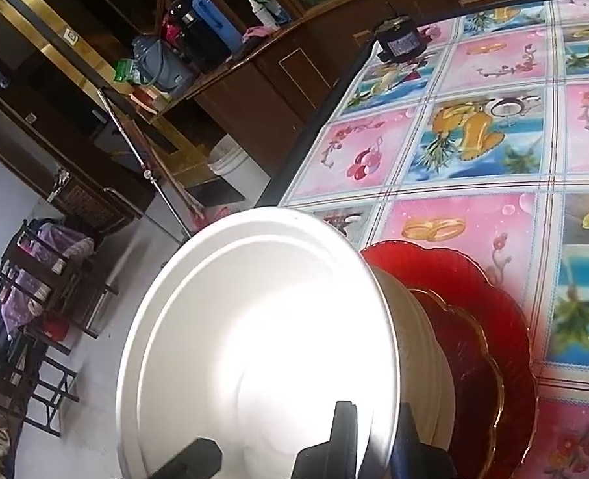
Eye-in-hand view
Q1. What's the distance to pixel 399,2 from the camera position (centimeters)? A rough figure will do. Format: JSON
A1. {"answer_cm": 113}

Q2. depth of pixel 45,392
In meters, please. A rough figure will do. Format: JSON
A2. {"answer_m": 2.68}

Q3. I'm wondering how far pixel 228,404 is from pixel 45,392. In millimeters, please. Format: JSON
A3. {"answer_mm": 3411}

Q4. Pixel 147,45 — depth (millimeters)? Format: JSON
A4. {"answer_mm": 1613}

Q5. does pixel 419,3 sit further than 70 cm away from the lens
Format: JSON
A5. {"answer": true}

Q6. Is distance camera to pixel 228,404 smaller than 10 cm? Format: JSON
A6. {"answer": false}

